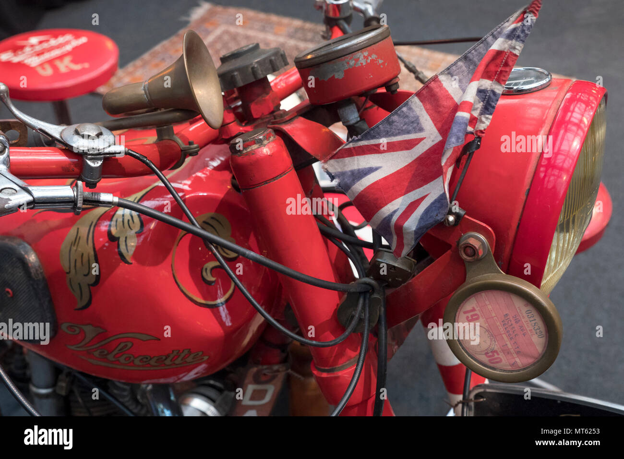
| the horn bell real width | 0.081 m |
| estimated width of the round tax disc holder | 0.088 m |
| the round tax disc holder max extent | 0.125 m |
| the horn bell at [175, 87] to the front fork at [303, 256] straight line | 0.178 m |
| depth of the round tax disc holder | 0.712 m |
